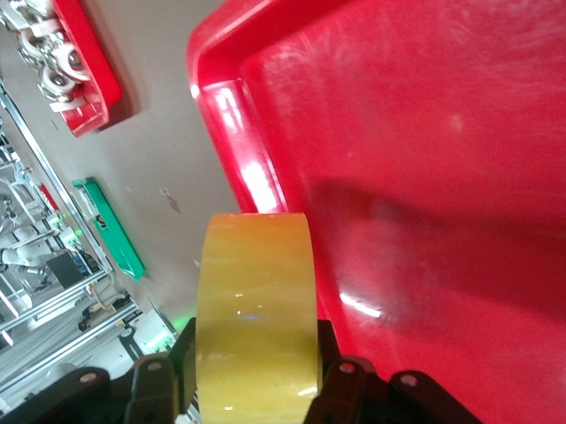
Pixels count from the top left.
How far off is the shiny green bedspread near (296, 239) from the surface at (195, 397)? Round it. I can't tell, because I don't see any shiny green bedspread.
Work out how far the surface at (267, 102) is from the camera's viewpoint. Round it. That's 0.23m.
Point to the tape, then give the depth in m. (256, 299), 0.13m
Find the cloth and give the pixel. This photo doesn't show any cloth.
